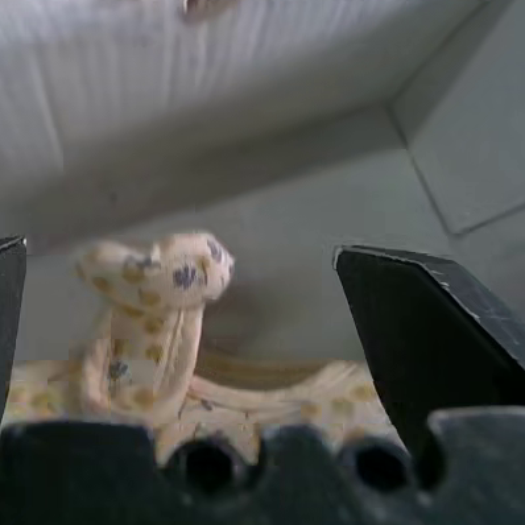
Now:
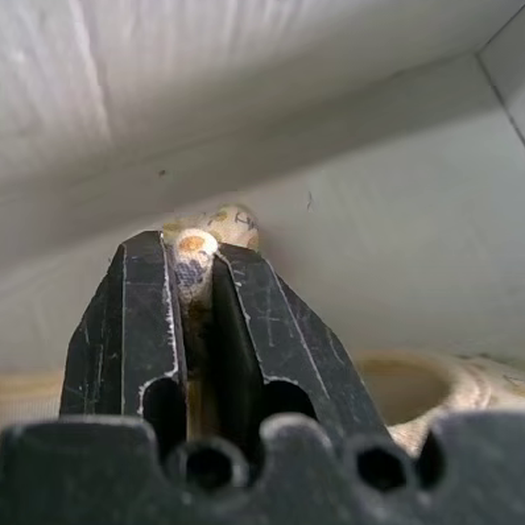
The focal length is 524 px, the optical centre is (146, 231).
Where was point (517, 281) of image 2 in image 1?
hidden
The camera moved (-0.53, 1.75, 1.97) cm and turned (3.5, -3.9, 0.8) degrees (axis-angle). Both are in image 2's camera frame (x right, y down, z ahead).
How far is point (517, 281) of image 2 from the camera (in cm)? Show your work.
Same point in image 1: hidden, so can't triangulate
Depth ≈ 15.0 cm
